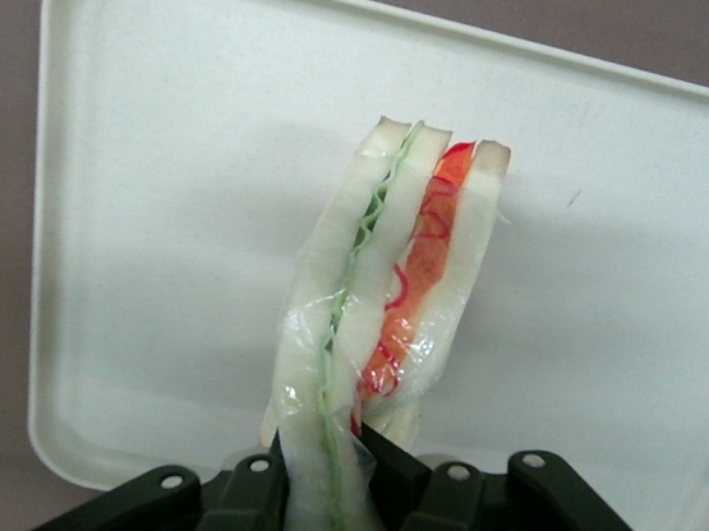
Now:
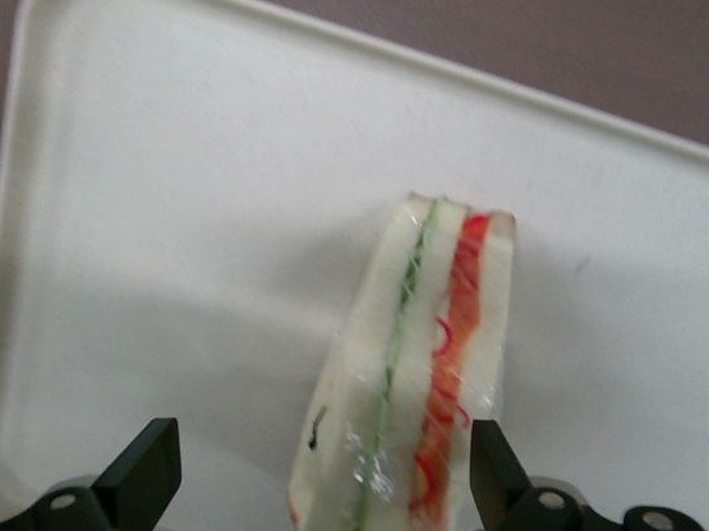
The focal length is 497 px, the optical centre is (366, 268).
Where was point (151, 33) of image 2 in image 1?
[164, 12]
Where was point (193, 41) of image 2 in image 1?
[204, 17]
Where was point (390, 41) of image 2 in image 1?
[386, 3]
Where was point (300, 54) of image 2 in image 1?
[304, 21]
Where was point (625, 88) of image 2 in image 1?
[604, 31]
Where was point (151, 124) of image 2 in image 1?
[171, 98]
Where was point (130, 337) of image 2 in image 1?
[168, 298]
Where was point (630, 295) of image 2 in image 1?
[619, 222]
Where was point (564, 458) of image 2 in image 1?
[567, 376]
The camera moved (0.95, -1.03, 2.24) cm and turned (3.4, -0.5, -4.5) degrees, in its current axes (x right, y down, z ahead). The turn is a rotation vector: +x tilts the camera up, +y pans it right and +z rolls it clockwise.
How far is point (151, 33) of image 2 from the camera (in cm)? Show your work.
Match in image 1: (164, 12)
Lens distortion: small
Corrected for the turn = (164, 12) rotated by (-3.4, 0.5, 4.5) degrees = (194, 35)
Disparity in x = 194 - 151 = 43 px
Pixels from centre = 194 - 366 = -172 px
Depth = (focal length · move right - pixels from centre · move ahead) / disparity = (497 · 0.95 - (-172) · 2.24) / 43 = (472.15 - (-385.28)) / 43 = 857.43 / 43 = 19.9 cm
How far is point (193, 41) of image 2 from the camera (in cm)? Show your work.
Match in image 1: (204, 17)
Lens distortion: small
Corrected for the turn = (204, 17) rotated by (-3.4, 0.5, 4.5) degrees = (232, 42)
Disparity in x = 232 - 193 = 39 px
Pixels from centre = 232 - 366 = -134 px
Depth = (focal length · move right - pixels from centre · move ahead) / disparity = (497 · 0.95 - (-134) · 2.24) / 39 = (472.15 - (-300.16)) / 39 = 772.31 / 39 = 19.8 cm
